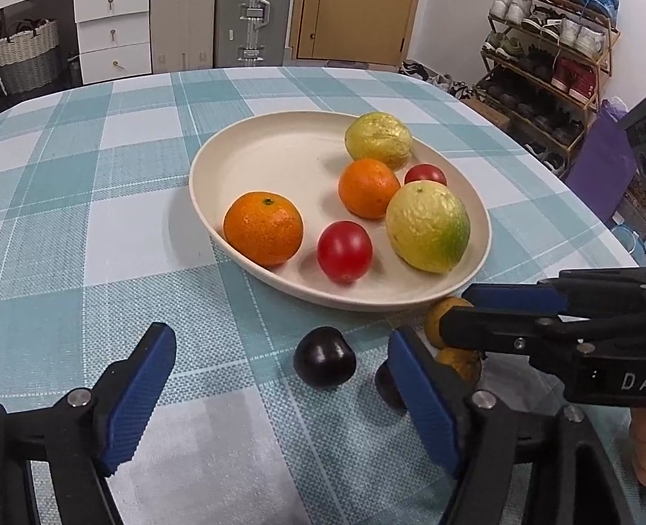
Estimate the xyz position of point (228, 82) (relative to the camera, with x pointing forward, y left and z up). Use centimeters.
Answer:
(41.7, 12.7, 24.9)

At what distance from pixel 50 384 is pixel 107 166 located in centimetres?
20.4

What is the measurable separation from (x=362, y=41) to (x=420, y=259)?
239.7cm

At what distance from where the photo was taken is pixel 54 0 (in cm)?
94.4

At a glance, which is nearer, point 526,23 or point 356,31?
point 526,23

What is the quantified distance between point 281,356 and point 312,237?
8.8 centimetres

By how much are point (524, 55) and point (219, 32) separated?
5.573 feet

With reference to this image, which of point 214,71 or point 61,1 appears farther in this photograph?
point 61,1

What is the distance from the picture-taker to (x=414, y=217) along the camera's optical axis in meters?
0.20

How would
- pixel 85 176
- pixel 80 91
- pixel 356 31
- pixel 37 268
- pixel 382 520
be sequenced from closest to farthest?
pixel 382 520 → pixel 37 268 → pixel 85 176 → pixel 80 91 → pixel 356 31

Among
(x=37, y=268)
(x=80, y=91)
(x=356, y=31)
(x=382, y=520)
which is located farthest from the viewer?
(x=356, y=31)

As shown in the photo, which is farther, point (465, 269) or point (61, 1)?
point (61, 1)

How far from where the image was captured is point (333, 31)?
193.0 centimetres

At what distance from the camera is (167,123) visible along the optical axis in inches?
12.49

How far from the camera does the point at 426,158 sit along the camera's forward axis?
0.985 feet

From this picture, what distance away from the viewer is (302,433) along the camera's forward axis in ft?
0.48

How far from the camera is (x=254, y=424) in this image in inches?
5.76

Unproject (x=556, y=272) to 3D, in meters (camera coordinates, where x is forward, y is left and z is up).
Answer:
(0.265, -0.218, -0.014)

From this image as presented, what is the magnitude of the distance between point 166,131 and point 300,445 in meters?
0.31

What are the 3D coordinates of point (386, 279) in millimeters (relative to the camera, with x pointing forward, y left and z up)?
(218, -41, -11)

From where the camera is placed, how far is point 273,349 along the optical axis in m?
0.18

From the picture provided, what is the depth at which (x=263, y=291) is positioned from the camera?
0.655 feet

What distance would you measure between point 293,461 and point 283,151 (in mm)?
245
